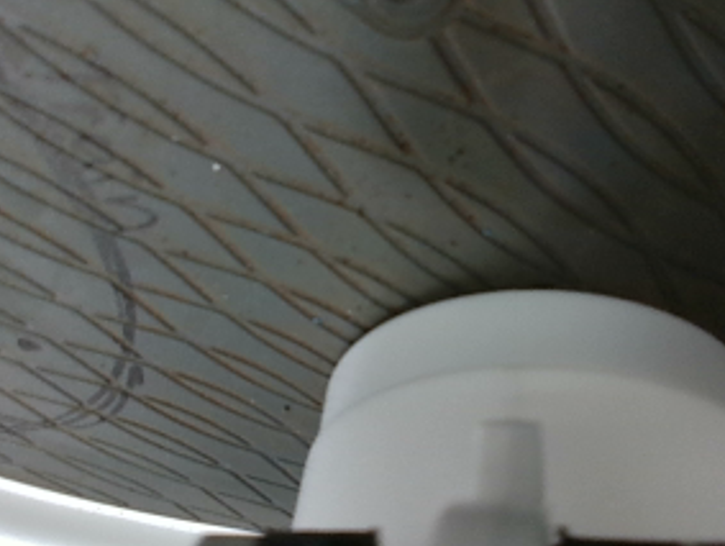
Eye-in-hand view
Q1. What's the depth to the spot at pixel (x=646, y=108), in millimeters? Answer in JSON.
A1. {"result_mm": 77}

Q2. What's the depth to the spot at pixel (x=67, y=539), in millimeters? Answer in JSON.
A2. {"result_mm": 163}

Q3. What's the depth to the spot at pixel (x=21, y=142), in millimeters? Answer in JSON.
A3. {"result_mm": 90}

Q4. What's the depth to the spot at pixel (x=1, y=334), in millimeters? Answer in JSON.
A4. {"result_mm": 121}

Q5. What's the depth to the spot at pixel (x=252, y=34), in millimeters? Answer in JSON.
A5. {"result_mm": 76}

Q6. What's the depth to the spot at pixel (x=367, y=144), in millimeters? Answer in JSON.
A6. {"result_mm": 85}

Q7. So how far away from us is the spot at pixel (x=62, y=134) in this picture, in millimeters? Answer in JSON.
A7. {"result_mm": 88}

